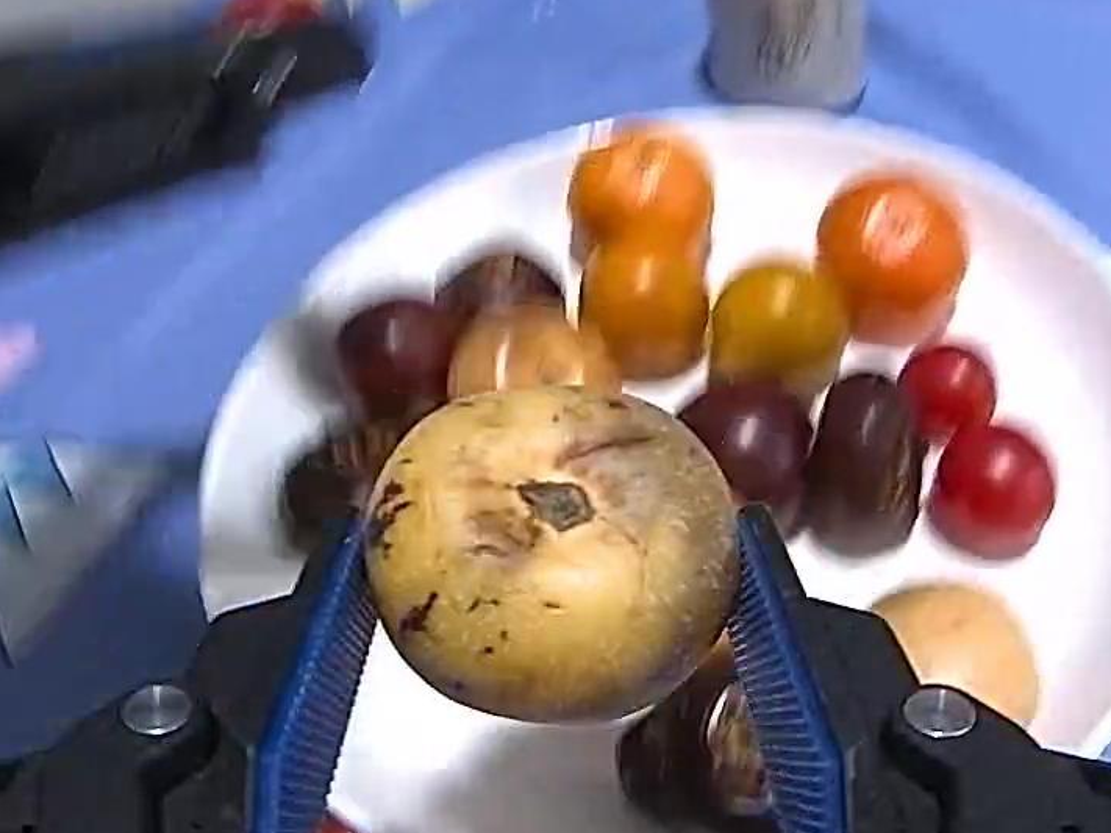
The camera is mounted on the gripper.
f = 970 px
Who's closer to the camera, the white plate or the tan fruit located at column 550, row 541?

the tan fruit

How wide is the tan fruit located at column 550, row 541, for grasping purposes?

approximately 4.6cm

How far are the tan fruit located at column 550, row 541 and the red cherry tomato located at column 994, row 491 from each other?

approximately 14.5cm

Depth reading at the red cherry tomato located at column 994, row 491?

approximately 20.8cm

